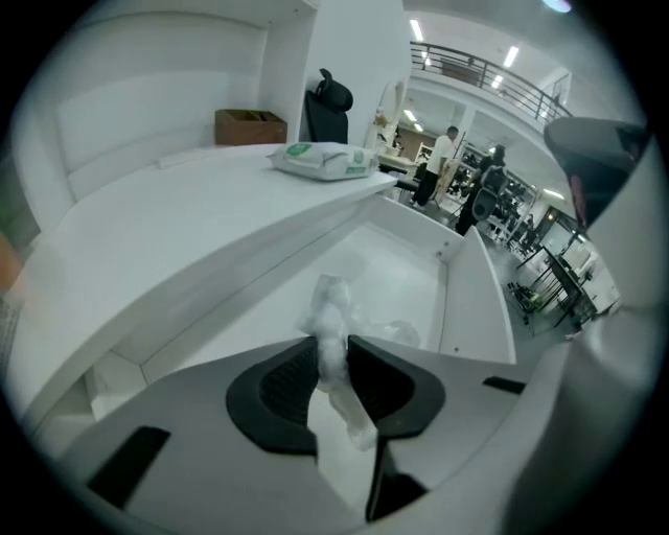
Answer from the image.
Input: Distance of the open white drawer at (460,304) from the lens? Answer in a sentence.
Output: It's 20.3 cm away.
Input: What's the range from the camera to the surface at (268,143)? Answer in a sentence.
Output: That's 40.5 cm.
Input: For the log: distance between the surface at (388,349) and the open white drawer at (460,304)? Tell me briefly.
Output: 20.9 cm or so.
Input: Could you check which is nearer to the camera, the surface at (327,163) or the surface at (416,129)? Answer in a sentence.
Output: The surface at (327,163) sits closer.
